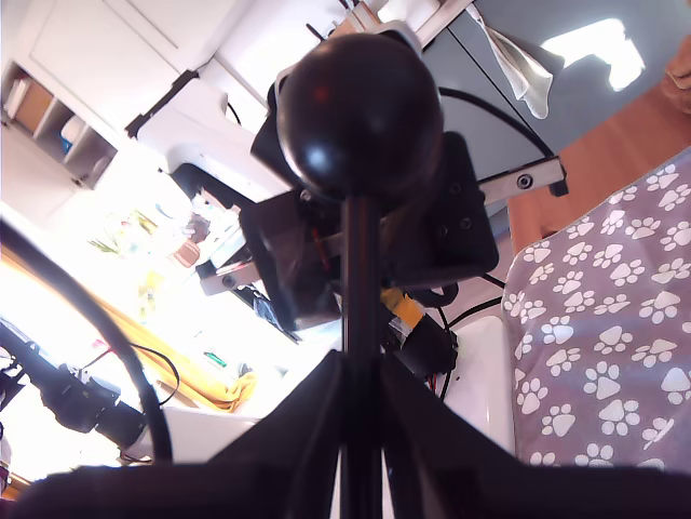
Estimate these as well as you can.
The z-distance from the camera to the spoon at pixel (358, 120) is 12 centimeters.
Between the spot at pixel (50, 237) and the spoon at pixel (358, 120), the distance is 376 centimeters.
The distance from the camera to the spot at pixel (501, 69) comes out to 205 centimeters.
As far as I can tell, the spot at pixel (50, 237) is 329 centimeters from the camera.
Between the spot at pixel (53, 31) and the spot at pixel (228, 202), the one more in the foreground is the spot at pixel (228, 202).
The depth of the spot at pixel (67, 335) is 303 centimeters.
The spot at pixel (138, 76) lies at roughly 277 centimeters from the camera.
